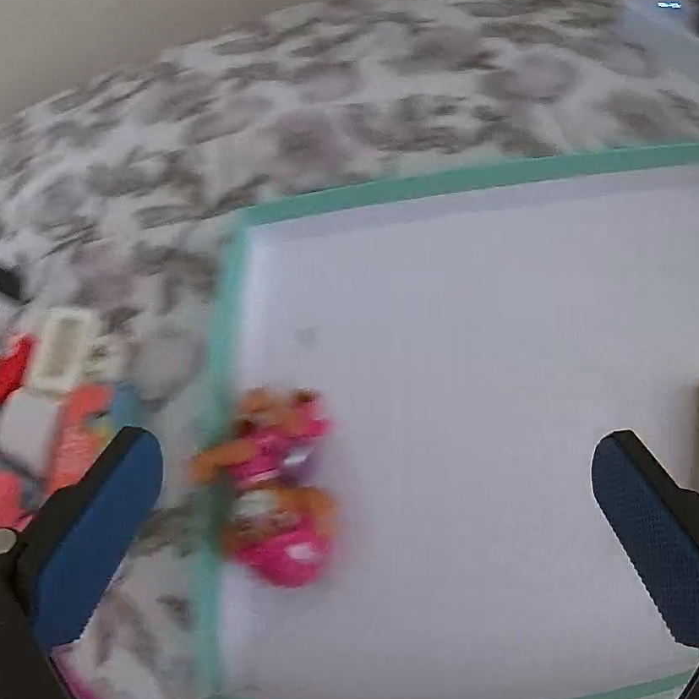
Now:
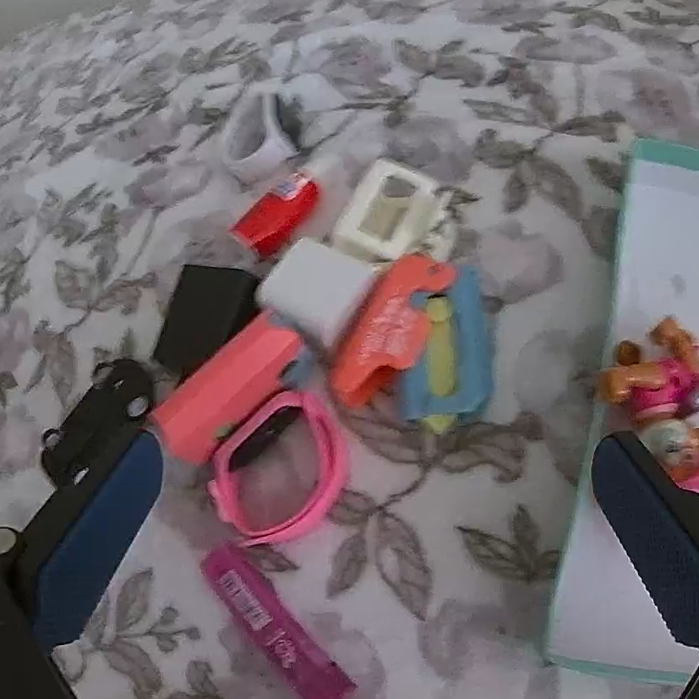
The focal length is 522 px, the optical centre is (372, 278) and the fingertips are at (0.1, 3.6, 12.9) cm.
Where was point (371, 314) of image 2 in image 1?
[61, 443]
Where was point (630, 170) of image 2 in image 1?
[243, 242]
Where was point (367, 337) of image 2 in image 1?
[59, 463]
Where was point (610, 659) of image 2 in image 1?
[307, 698]
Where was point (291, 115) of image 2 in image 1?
[10, 276]
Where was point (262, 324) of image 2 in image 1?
out of view
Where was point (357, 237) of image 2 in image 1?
[39, 382]
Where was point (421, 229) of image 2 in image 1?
[82, 360]
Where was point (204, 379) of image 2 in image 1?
out of view
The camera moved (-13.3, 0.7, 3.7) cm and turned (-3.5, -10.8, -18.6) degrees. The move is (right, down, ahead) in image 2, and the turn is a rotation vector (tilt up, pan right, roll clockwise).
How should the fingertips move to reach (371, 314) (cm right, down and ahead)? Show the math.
Same point in image 1: (61, 443)
Lens distortion: too large to triangulate
Depth ≈ 21.8 cm
Right of the camera = (x - centre x) · depth / focal length = (371 - 372) · 21.8 / 522 = 0.0 cm
Down from the camera = (y - centre y) · depth / focal length = (314 - 278) · 21.8 / 522 = 1.5 cm
Offset = (right, down, depth) - fingertips = (0.0, 1.5, 21.8) - (0.1, 3.6, 12.9) = (-0.1, -2.1, 8.9) cm
Would the fingertips close on that exact spot? no
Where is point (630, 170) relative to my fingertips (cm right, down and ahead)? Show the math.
Same point in image 1: (243, 242)
Lens distortion: too large to triangulate
Depth ≈ 22.0 cm
Right of the camera ≈ 12.1 cm
Down from the camera ≈ -5.1 cm
Offset = (right, down, depth) - fingertips = (12.1, -5.1, 22.0) - (0.1, 3.6, 12.9) = (12.0, -8.7, 9.1) cm
Would the fingertips close on that exact spot? no
